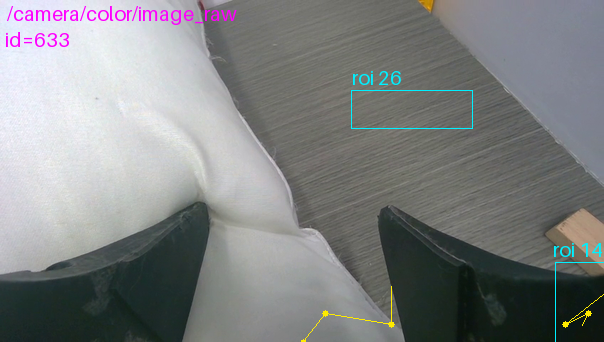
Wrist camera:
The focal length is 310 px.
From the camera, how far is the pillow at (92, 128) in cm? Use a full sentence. Measured from the camera, the pillow at (92, 128) is 14.2 centimetres away.
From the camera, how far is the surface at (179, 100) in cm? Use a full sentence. As far as I can tell, the surface at (179, 100) is 15.2 centimetres from the camera.
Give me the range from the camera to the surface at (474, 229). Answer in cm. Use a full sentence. The surface at (474, 229) lies at roughly 21.6 centimetres from the camera.
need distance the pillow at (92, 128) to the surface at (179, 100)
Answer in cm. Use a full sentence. The segment joining the pillow at (92, 128) and the surface at (179, 100) has a length of 4.1 centimetres.
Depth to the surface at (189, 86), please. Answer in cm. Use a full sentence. The distance from the camera to the surface at (189, 86) is 15.8 centimetres.
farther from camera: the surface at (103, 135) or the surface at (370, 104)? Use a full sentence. Of the surface at (103, 135) and the surface at (370, 104), the more remote from the camera is the surface at (370, 104).
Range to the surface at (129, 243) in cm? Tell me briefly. The surface at (129, 243) sits 9.4 centimetres from the camera.
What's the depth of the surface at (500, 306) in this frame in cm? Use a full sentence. The surface at (500, 306) has a depth from the camera of 6.1 centimetres.
